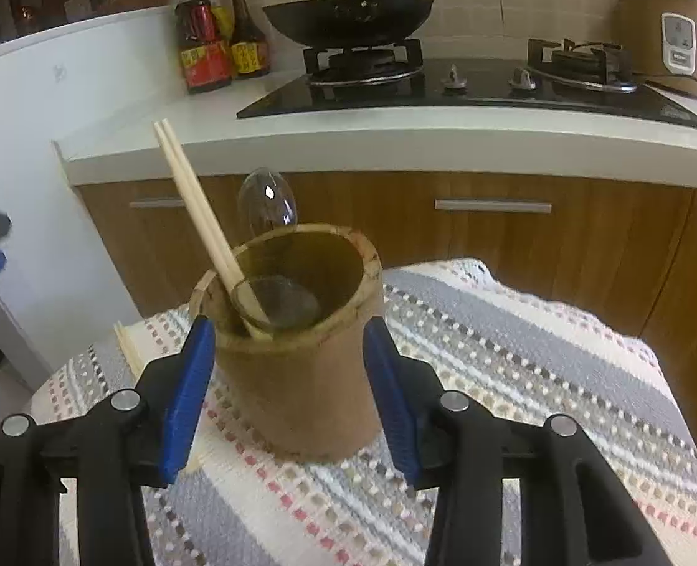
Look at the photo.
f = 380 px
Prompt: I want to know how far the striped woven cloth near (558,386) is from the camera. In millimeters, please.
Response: Approximately 246 millimeters

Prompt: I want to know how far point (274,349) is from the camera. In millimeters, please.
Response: Approximately 151 millimeters

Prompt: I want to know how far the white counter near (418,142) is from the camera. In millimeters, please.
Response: Approximately 392 millimeters

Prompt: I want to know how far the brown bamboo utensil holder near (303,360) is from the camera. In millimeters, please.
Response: Approximately 157 millimeters

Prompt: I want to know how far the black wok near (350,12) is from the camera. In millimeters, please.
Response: Approximately 458 millimeters

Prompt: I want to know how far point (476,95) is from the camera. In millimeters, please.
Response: Approximately 439 millimeters

